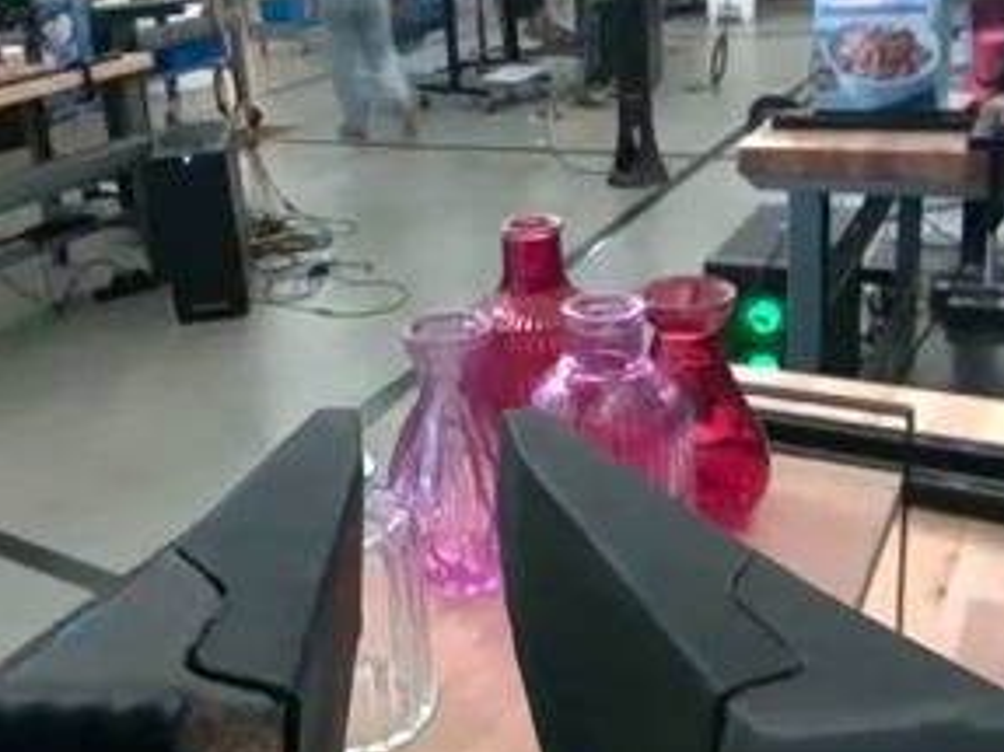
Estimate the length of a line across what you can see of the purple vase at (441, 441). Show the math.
Physical size ≈ 11.2 cm
Opposite edges: (437, 312), (446, 596)
Size in the image = sqrt((446 - 437)^2 + (596 - 312)^2) = 284 px
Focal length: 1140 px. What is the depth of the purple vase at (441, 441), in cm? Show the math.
Distance = focal length * physical size / size in the image = 1140 * 11.2 / 284 = 45.0 cm
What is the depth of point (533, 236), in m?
0.50
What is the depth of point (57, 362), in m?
3.65
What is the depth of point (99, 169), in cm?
414.7
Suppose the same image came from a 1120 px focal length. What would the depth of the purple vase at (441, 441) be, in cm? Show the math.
Distance = focal length * physical size / size in the image = 1120 * 11.2 / 284 = 44.2 cm
